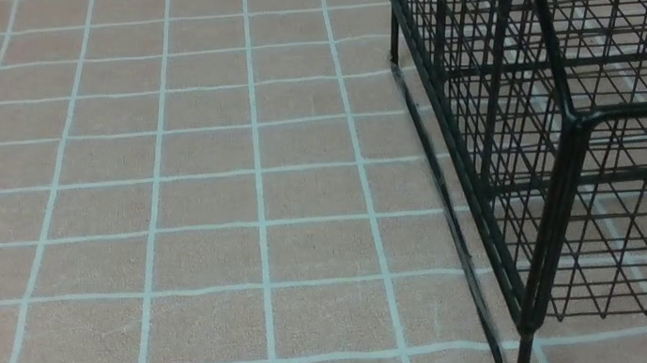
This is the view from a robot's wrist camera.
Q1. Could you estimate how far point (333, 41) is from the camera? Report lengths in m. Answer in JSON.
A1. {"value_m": 0.490}

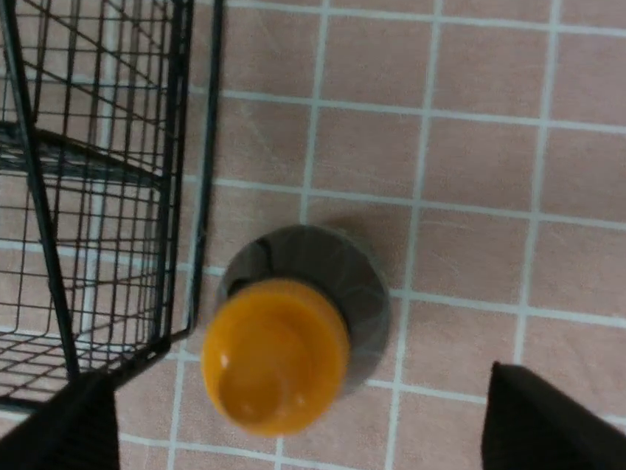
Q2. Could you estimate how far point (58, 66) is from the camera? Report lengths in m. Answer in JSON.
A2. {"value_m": 0.312}

